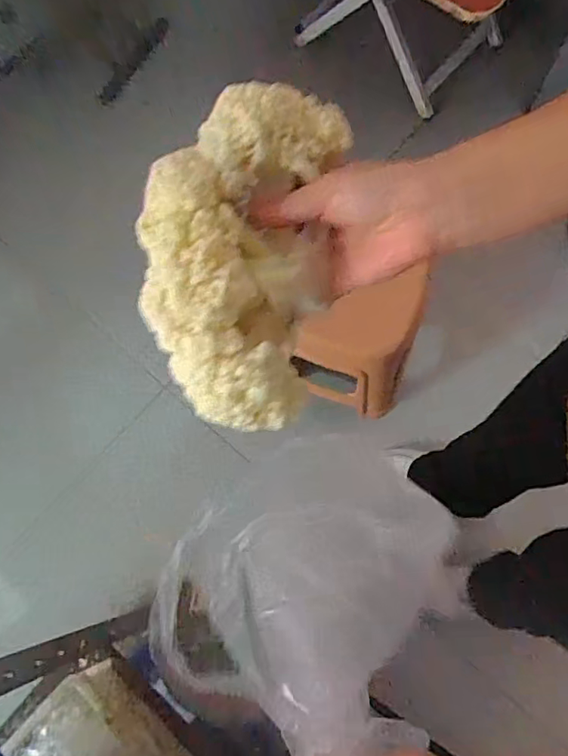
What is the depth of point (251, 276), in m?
0.30
